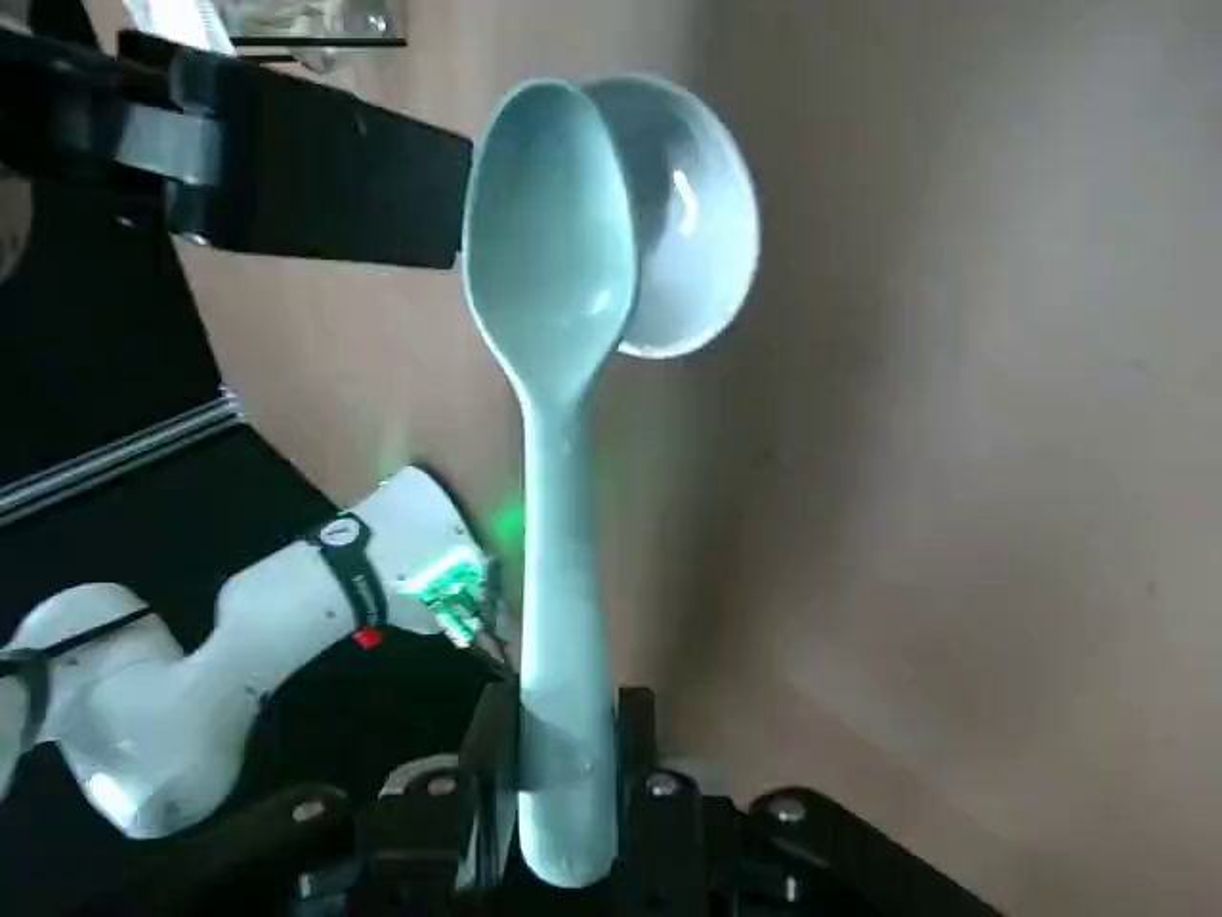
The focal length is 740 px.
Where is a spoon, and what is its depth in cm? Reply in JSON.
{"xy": [548, 237], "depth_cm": 14.8}
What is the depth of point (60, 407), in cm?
118.2
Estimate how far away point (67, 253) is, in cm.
108.5
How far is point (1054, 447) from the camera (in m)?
0.33
